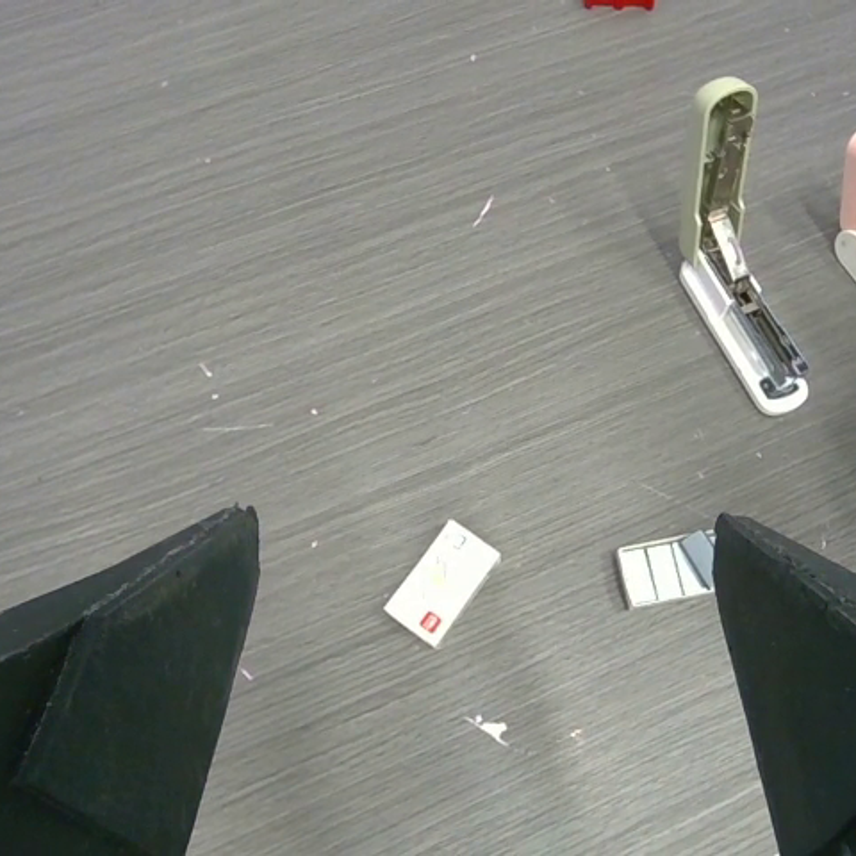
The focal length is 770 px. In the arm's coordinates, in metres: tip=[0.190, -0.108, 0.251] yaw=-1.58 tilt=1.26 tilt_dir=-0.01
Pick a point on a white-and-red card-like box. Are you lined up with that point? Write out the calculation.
White-and-red card-like box: at (443, 584)
Where the gripper would land, going straight down: (484, 660)
Error right in the picture: about -0.020 m
Error up in the picture: about 0.034 m
Picture right, in the arm's axes = (cos(yaw), sin(yaw)) = (cos(-1.58), sin(-1.58)) = (-0.009, -1.000)
Picture up, in the arm's axes = (-sin(yaw), cos(yaw)) = (1.000, -0.009)
Move = error right * picture right + error up * picture up = -0.020 * (-0.009, -1.000) + 0.034 * (1.000, -0.009) = (0.034, 0.020) m
Goal = tip + move = (0.190, -0.108) + (0.034, 0.020) = (0.224, -0.088) m
Distance to move = sqrt(0.034^2 + 0.020^2) = 0.039 m
Lined up (within 0.02 m)? 0.039 >= 0.02, so no
